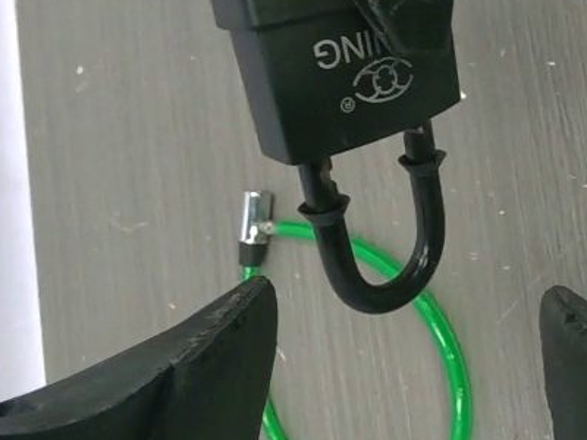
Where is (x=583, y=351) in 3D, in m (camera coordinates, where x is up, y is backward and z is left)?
(-0.023, -0.101, -0.049)

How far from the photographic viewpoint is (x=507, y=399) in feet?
1.240

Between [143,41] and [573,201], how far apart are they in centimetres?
42.0

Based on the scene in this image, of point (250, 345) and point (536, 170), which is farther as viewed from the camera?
point (536, 170)

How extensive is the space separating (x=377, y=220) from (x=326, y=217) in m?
0.291

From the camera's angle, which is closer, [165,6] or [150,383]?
[150,383]

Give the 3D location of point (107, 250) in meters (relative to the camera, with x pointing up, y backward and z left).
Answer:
(-0.028, -0.644, 0.171)

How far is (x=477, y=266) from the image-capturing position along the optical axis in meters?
0.391

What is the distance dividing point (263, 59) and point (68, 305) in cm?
60.7

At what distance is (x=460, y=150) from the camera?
0.400m

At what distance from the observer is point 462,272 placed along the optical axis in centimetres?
39.7

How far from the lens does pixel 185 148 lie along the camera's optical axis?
57.1cm

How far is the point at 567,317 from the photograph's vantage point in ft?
0.372

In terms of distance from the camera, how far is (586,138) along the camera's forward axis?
0.344 meters

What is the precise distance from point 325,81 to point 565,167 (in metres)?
0.265

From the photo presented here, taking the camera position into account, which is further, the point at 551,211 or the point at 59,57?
the point at 59,57

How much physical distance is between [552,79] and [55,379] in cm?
58.1

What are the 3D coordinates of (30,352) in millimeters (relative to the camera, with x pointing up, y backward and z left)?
(-140, -729, 271)

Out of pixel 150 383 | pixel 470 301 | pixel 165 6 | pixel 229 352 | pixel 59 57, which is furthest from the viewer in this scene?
pixel 59 57

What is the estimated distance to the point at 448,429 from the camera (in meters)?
0.405

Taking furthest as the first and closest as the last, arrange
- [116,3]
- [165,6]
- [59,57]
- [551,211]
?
[59,57] > [116,3] > [165,6] > [551,211]

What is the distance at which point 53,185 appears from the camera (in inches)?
27.75

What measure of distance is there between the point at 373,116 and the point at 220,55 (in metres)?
0.421
